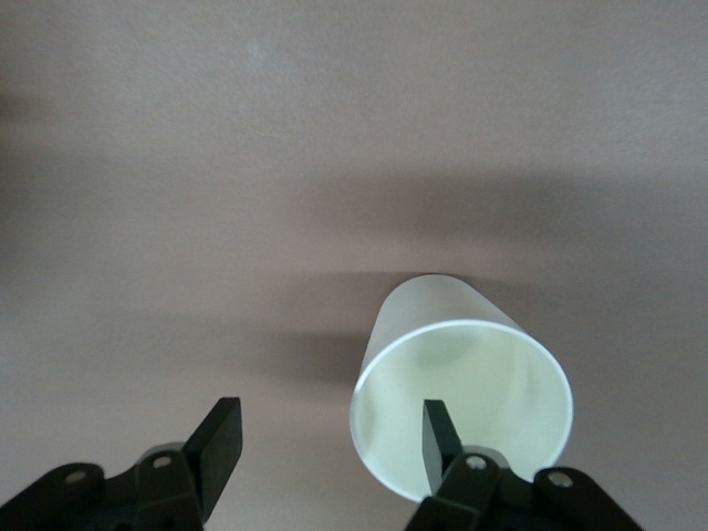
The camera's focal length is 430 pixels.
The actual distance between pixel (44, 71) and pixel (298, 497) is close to 10.4 inches.
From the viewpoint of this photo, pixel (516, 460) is 6.4 inches away.
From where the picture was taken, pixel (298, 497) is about 10.3 inches away.
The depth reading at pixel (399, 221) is 8.3 inches.
